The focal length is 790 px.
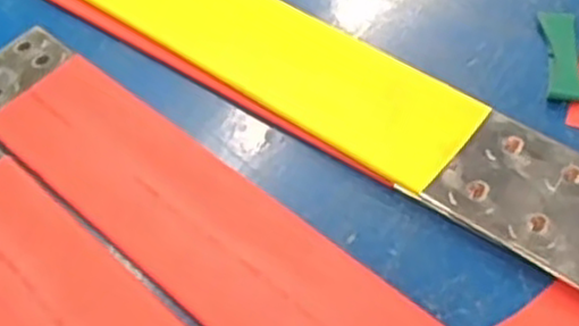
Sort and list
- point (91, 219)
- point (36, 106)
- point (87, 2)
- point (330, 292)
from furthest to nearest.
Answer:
1. point (87, 2)
2. point (36, 106)
3. point (91, 219)
4. point (330, 292)

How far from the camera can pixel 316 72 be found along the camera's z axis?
65.8cm

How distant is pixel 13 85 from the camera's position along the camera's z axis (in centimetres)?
73.3

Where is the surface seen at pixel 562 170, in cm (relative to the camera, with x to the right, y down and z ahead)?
(20.1, 0.6, 56.3)

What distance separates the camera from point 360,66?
653 mm

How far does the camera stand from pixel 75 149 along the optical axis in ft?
2.183

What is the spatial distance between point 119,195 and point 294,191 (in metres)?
0.133

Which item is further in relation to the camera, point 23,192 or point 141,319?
point 23,192

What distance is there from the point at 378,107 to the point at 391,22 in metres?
0.126

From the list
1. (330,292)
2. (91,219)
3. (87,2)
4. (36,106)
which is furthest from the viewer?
(87,2)

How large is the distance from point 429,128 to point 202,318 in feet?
0.715

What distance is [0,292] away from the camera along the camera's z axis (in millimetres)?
605

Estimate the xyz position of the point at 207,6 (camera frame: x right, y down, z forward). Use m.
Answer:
(-0.073, -0.142, 0.726)

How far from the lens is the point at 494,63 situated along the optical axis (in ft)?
2.164

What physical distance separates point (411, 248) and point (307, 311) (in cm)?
9.2

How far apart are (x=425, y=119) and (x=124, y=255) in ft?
0.806

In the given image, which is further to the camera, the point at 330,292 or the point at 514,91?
the point at 514,91

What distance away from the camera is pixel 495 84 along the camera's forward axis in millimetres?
646

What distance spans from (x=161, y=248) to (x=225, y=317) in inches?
3.06

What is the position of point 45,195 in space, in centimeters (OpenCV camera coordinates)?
(-18.6, 2.5, 64.5)

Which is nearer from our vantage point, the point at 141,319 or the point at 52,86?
the point at 141,319

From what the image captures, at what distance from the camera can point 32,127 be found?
0.691 m

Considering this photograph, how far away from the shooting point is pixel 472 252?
0.556 m
